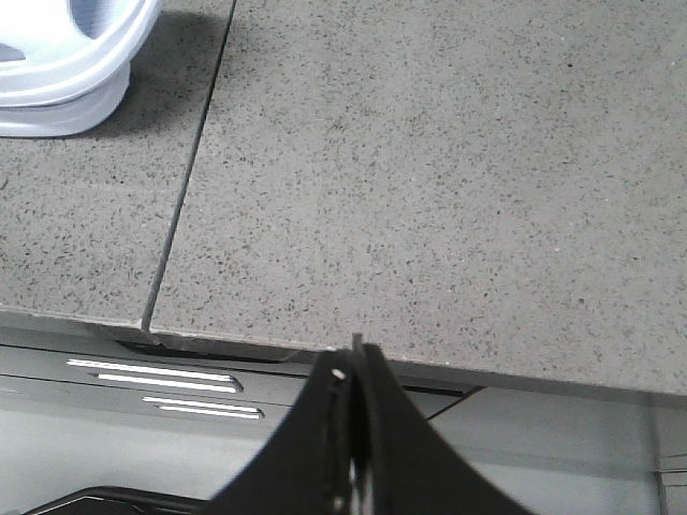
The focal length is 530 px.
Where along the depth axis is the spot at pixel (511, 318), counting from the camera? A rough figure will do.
It's about 11 in away.
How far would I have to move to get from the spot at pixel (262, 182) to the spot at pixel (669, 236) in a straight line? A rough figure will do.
Straight line: 10 in.
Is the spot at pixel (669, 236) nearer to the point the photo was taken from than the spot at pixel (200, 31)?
yes
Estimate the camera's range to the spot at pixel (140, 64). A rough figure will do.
I'd estimate 14 in.
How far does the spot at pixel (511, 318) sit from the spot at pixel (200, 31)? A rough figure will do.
11 in
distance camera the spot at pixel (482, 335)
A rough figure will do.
11 in.
